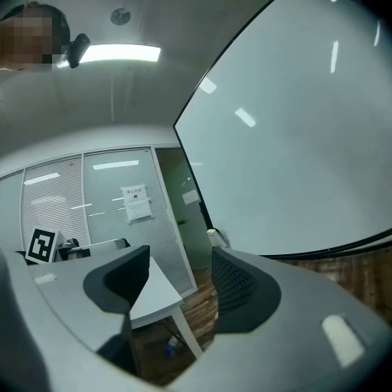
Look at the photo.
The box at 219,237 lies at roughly 0.5 m from the camera.
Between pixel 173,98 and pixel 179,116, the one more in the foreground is pixel 179,116.
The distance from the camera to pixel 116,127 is 1.5 m.
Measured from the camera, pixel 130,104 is 1.7 m away.
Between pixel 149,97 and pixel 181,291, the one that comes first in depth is pixel 181,291.
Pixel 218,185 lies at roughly 0.6 m from the camera.
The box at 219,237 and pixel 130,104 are 2.7 m apart.
